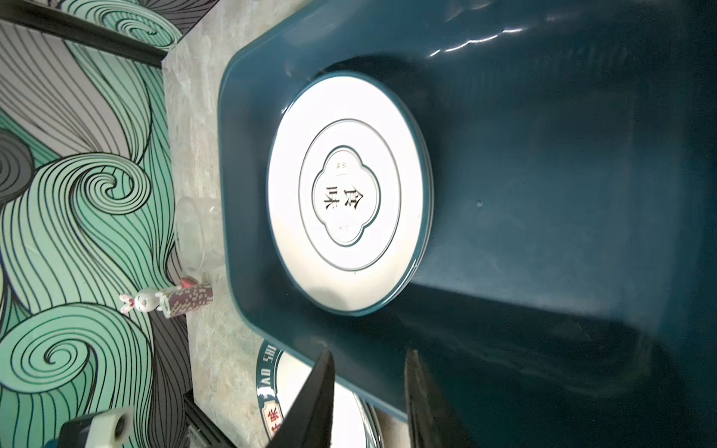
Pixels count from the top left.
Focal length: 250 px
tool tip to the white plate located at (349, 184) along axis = 15.6 centimetres.
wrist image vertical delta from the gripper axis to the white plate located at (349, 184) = 1.2 centimetres up.
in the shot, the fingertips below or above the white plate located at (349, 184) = Below.
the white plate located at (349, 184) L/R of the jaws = Left.
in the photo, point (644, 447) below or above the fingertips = Below.
